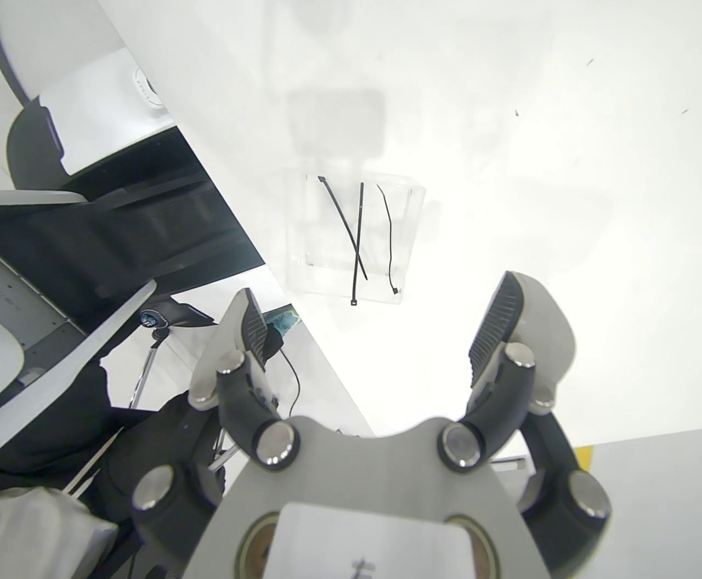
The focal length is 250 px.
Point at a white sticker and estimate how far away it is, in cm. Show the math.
Pixel: (315, 541)
Endpoints: (273, 541), (470, 541)
Size in the image = 470 - 273 = 197 px
Physical size: about 3.6 cm
Distance from the camera = focal length * physical size / size in the image = 250 * 3.6 / 197 = 4.6 cm
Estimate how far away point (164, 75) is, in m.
0.166
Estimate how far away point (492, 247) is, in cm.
21.5
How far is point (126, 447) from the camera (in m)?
0.648
